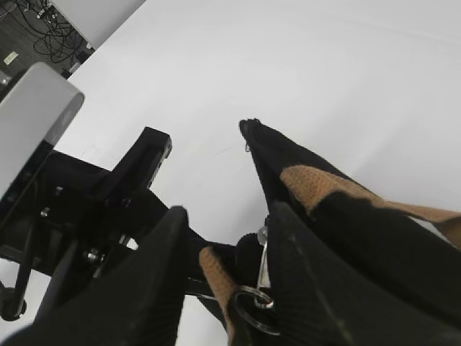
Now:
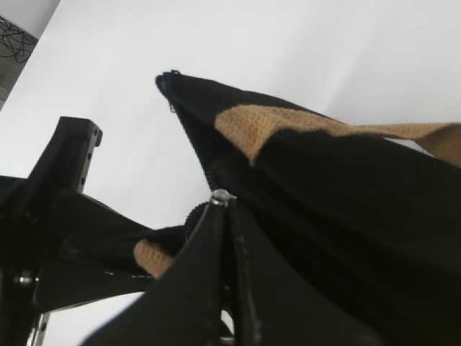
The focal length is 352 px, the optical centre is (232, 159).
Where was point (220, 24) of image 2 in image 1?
[269, 81]
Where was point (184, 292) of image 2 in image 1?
on the gripper
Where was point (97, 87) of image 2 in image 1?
[141, 107]
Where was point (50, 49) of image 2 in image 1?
[105, 63]
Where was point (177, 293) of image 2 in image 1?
on the gripper
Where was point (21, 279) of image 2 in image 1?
[89, 255]
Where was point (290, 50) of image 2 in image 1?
[329, 120]
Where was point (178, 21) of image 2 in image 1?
[231, 70]
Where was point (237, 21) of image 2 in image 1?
[285, 83]
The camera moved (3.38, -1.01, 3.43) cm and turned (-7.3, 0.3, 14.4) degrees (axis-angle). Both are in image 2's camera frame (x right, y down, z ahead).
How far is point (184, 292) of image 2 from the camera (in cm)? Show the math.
In image 1: it moves with the camera, so can't triangulate
Depth by eye ≈ 7.1 cm
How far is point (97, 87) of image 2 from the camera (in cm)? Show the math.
In image 1: (141, 107)
Lens distortion: small
Without the rotation = (141, 107) rotated by (7.3, -0.3, -14.4) degrees = (121, 86)
Disparity in x = 121 - 97 = 24 px
Pixels from centre = 121 - 232 = -111 px
Depth = (focal length · move right - pixels from centre · move ahead) / disparity = (352 · 3.38 - (-111) · 3.43) / 24 = (1189.76 - (-380.73)) / 24 = 1570.49 / 24 = 65.4 cm
